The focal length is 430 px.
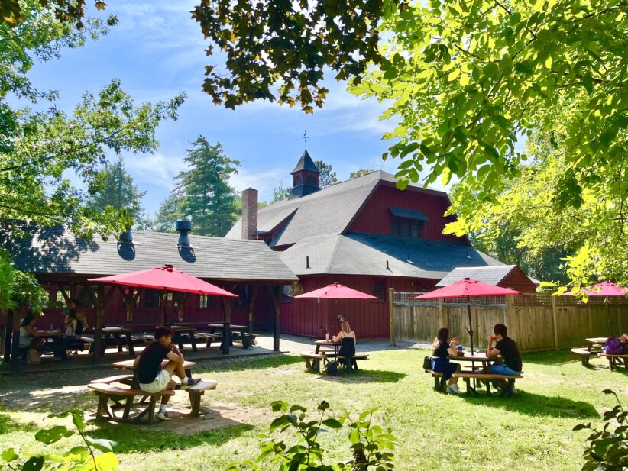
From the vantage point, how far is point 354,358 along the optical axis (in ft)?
40.8

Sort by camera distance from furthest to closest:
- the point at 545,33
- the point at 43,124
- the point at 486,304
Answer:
the point at 486,304 → the point at 43,124 → the point at 545,33

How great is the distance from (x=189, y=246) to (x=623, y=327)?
1834cm

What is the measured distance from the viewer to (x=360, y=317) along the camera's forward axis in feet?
68.5

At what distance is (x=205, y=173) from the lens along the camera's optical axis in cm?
5506

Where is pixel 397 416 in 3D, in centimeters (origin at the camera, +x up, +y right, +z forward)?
(-318, 147, 764)

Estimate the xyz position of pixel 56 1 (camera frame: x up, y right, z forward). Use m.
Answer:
(2.19, -2.41, 4.06)

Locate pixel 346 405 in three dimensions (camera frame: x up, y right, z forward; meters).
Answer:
(-3.26, 0.62, 8.33)

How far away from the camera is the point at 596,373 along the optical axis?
1196 centimetres

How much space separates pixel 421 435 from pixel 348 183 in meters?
25.9

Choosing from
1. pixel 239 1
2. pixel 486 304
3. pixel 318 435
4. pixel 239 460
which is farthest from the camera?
pixel 486 304

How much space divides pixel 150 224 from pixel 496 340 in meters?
72.5

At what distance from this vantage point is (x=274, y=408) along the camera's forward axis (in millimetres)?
2223

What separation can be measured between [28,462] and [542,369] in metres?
13.9

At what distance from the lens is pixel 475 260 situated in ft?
87.0

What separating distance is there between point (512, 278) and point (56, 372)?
54.3 feet

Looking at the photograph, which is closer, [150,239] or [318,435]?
[318,435]

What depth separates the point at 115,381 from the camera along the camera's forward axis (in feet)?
26.0

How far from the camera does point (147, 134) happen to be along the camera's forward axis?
13.5 m

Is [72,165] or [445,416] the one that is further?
[72,165]

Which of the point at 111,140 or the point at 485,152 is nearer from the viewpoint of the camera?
the point at 485,152

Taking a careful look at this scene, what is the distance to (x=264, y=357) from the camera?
1530 cm

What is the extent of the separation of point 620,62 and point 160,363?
24.3ft
